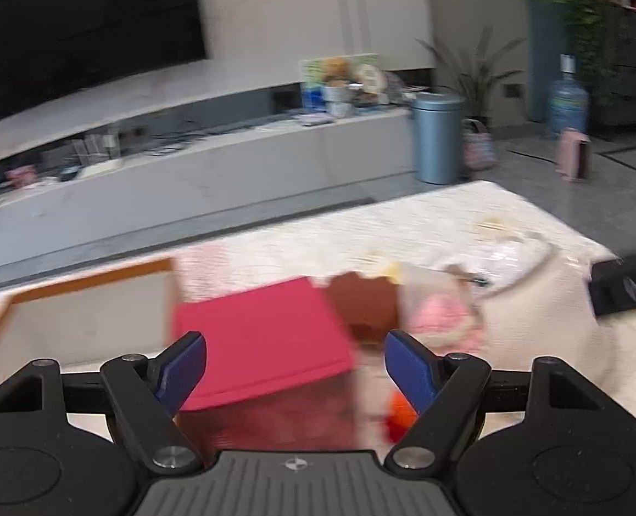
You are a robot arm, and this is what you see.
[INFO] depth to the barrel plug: No barrel plug in this image
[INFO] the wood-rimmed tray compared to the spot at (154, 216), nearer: The wood-rimmed tray
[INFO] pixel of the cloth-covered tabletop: (485, 215)
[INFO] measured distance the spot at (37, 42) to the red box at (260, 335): 73 in
